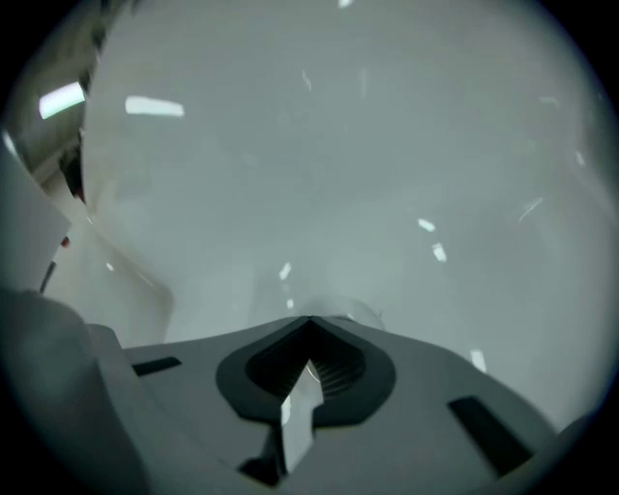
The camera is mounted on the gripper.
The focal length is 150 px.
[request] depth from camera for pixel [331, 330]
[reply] 8.4 centimetres
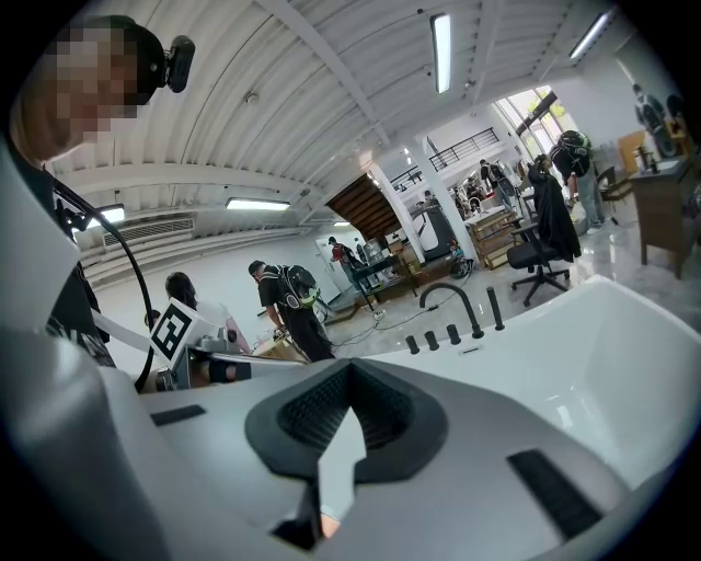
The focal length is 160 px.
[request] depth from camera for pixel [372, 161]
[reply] 269.8 centimetres
